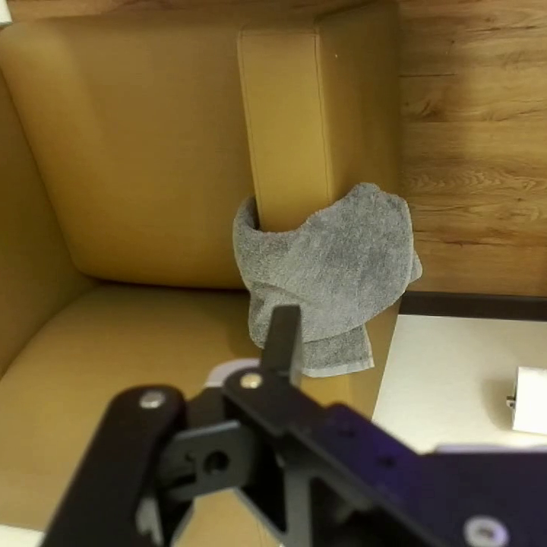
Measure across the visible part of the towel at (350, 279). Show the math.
Real span ≈ 25.9 cm
Edge pixels: (250, 292), (421, 270)
Span in pixels = √((421 − 250)² + (292 − 270)²) = 172 px
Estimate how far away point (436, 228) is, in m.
1.464
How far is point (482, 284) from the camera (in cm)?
150.5
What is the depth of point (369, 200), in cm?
76.3
